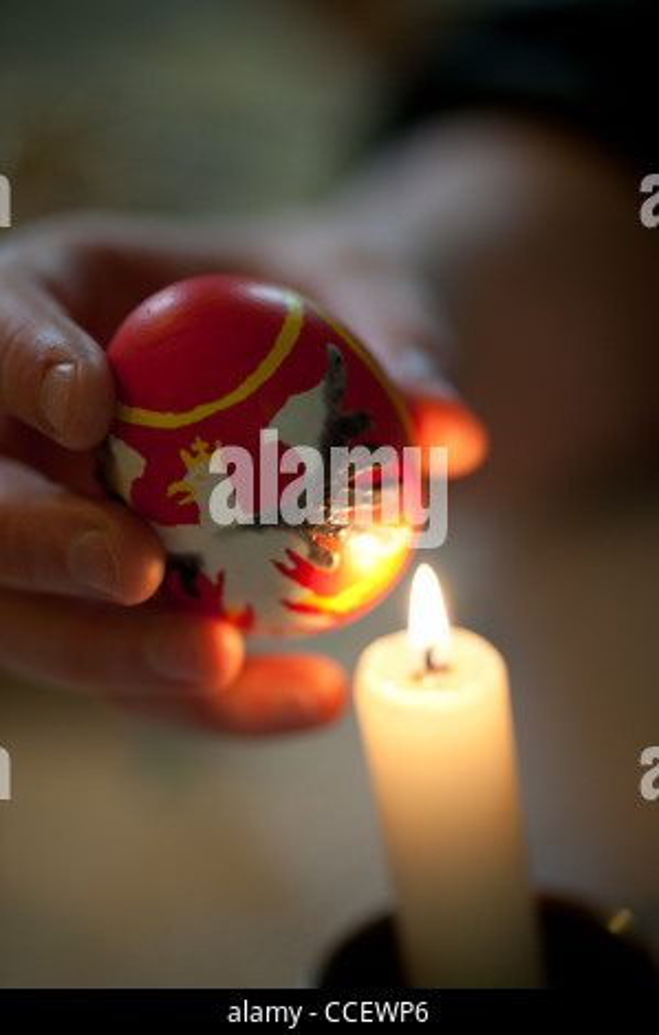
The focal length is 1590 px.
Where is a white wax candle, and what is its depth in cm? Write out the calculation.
Pixel: (448, 811)
Endpoints: (404, 635), (479, 987)
Apparent span = sqrt((479 - 404)^2 + (987 - 635)^2) = 360 px
True span ≈ 5.3 cm
Depth = focal length * true span / apparent span = 1590 * 5.3 / 360 = 23.4 cm
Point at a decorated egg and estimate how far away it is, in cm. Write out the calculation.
Pixel: (258, 456)
Endpoints: (175, 285), (338, 624)
Apparent span = sqrt((338 - 175)^2 + (624 - 285)^2) = 376 px
True span ≈ 5.8 cm
Depth = focal length * true span / apparent span = 1590 * 5.8 / 376 = 24.5 cm
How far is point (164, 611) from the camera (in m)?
0.279
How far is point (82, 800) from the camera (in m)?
0.325
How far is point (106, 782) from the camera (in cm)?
33.0
